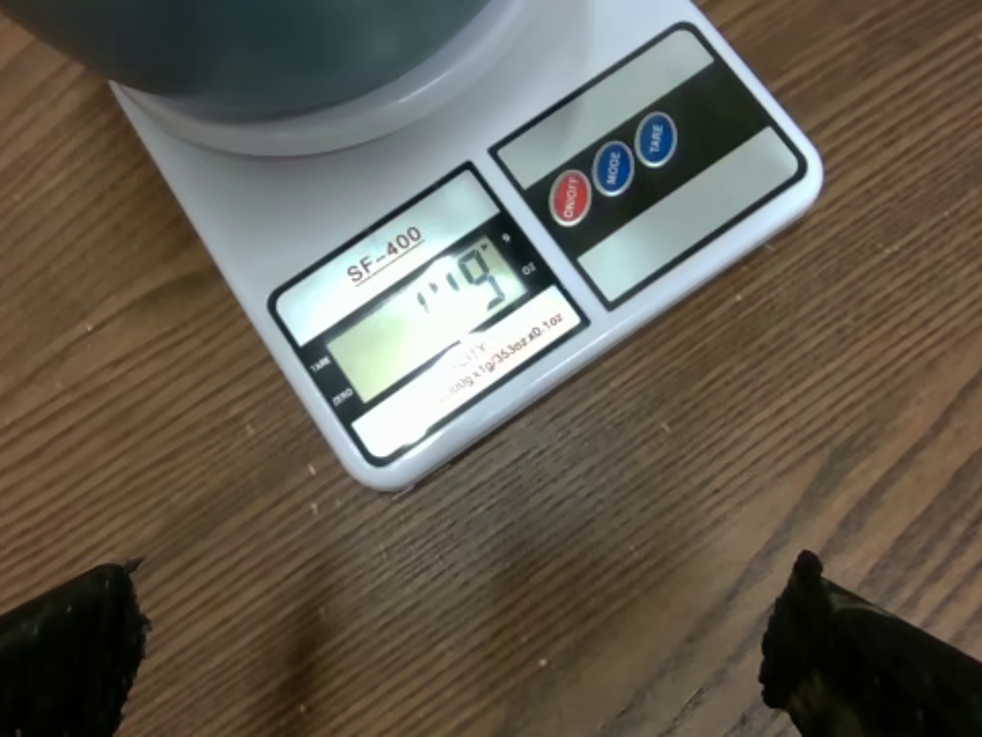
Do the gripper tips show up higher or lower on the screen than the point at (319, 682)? higher
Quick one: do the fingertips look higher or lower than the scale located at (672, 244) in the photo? lower
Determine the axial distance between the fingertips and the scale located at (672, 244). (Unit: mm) 102mm
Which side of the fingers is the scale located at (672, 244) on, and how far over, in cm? 5.5cm right
